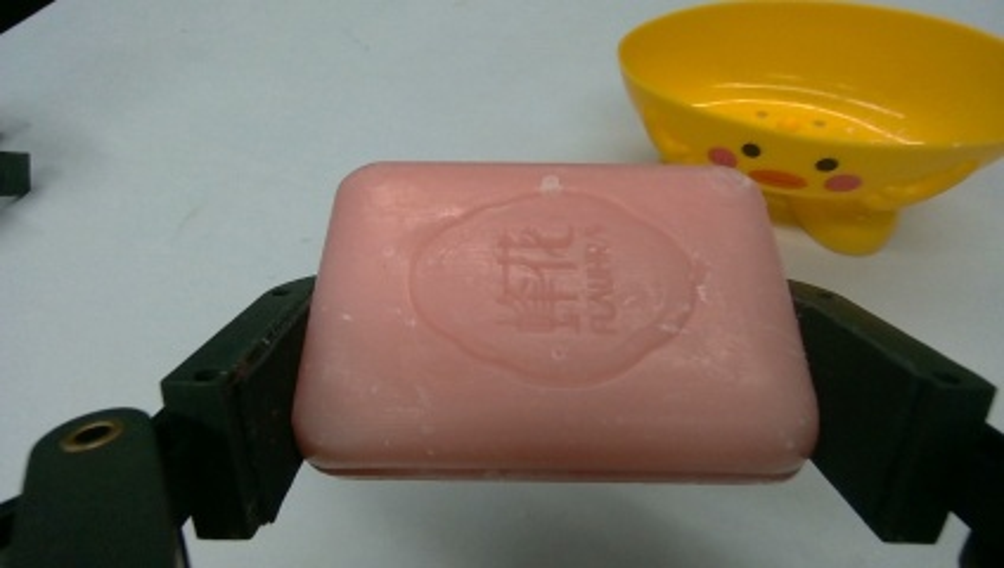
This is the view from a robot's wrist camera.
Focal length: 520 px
The width across the pink soap bar works out to 5.0 cm.
The true length of the pink soap bar, not its pixel size, is 7.4 cm.
In this image, the depth of the pink soap bar is roughly 7.5 cm.
The yellow bowl seen at (834, 98) and the pink soap bar seen at (552, 327) sit about 18.0 cm from each other.
